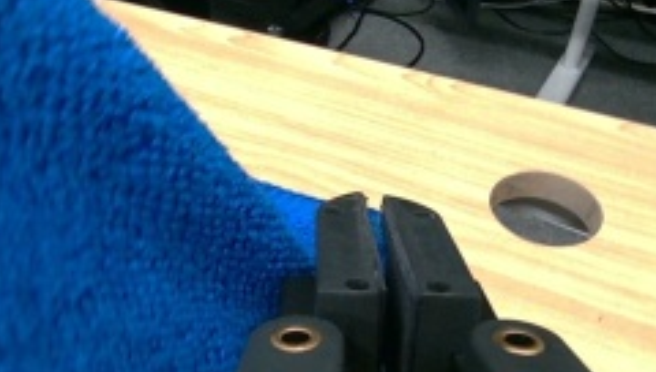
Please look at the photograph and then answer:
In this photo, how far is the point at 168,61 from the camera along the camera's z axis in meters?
0.376

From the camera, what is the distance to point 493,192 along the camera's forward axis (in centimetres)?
28.4

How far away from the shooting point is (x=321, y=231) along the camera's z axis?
98 millimetres

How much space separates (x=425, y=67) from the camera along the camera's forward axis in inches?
61.69

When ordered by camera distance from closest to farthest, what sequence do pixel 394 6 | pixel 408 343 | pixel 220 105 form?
1. pixel 408 343
2. pixel 220 105
3. pixel 394 6

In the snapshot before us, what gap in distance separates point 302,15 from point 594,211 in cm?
138.3

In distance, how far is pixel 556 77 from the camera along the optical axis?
4.733 ft

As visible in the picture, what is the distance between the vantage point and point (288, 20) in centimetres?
152.2

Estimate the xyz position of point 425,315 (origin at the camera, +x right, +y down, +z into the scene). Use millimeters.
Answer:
(12, 17, 76)

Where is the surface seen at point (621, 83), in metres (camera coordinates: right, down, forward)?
(0.727, -0.252, 1.490)

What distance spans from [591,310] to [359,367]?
181 mm

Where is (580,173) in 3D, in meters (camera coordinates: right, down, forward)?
(0.122, -0.006, 0.289)

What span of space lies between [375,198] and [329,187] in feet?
0.076

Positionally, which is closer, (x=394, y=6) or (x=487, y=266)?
(x=487, y=266)

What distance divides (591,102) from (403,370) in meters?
1.503

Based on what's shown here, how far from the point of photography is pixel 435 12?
5.867 feet

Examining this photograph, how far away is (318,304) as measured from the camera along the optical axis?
7.9cm

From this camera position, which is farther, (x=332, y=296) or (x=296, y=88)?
(x=296, y=88)

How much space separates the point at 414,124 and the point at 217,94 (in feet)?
0.377

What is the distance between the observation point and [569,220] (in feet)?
0.899

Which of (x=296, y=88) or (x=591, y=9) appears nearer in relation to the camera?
(x=296, y=88)

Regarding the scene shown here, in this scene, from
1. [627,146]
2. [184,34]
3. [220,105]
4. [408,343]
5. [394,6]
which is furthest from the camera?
[394,6]

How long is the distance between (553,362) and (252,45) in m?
0.350
